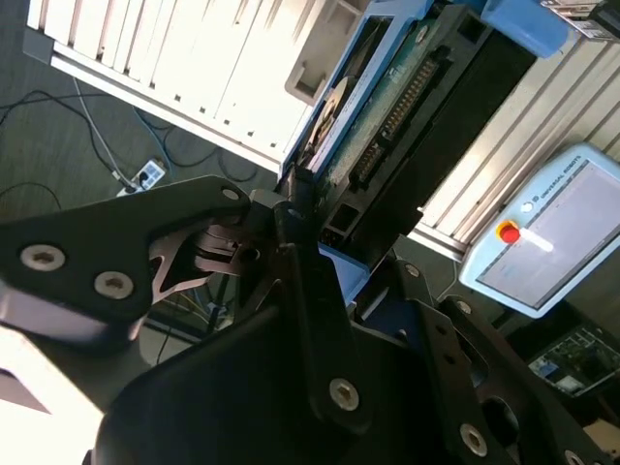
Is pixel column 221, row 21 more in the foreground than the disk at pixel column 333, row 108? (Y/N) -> N
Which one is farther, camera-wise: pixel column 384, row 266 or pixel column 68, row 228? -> pixel column 384, row 266
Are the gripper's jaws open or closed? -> It's hard to tell from this view whether the gripper is open or closed.
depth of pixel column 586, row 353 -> 72.9 inches
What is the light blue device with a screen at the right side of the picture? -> A robot teach pendant.
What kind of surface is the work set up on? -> A pale, grooved metal tabletop.
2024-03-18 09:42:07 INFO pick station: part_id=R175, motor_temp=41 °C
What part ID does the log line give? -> The log line gives the part ID as R175.
